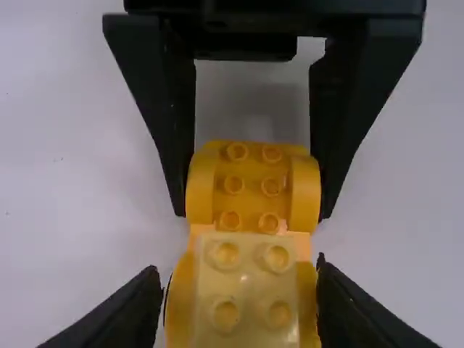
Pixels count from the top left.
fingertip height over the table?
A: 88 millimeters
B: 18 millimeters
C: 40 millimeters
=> C
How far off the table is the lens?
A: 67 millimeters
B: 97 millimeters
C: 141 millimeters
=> C
